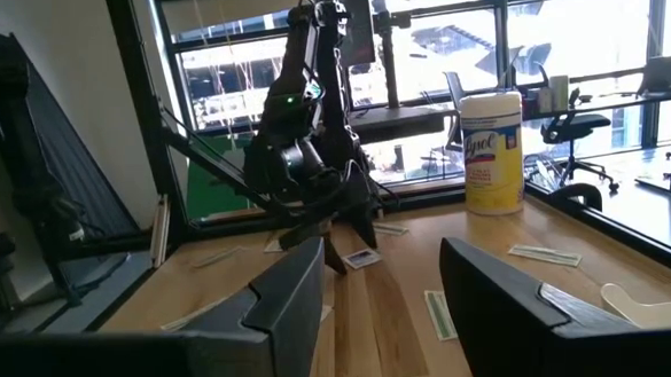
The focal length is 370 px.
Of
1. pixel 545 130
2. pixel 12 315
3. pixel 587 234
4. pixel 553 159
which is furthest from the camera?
pixel 553 159

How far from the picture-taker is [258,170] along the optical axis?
1.545 ft

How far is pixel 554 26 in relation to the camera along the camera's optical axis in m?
3.318

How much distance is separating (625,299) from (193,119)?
146.25 inches

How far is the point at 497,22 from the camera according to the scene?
11.065ft

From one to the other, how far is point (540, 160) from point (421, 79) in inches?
51.95

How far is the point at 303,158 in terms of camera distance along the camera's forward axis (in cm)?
50.2

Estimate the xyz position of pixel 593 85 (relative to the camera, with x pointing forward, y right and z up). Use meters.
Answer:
(3.388, 2.455, 0.982)

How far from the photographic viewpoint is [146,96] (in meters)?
0.698

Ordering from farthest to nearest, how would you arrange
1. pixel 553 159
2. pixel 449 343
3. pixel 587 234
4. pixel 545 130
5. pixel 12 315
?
1. pixel 553 159
2. pixel 545 130
3. pixel 12 315
4. pixel 587 234
5. pixel 449 343

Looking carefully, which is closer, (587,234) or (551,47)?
(587,234)

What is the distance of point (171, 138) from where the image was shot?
723 mm

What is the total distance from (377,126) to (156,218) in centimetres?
69.5

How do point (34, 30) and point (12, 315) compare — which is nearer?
point (12, 315)

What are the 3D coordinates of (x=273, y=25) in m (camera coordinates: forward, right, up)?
(3.313, -0.546, 1.447)

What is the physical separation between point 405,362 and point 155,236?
551 millimetres

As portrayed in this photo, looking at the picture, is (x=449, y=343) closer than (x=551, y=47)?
Yes

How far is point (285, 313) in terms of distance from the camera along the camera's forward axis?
2.52 inches

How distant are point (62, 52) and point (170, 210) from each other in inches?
121.50

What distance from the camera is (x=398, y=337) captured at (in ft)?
1.281

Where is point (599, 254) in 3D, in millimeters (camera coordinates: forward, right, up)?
(477, 353, -89)

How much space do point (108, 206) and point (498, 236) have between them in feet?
11.314

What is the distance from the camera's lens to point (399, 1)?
341.2 centimetres
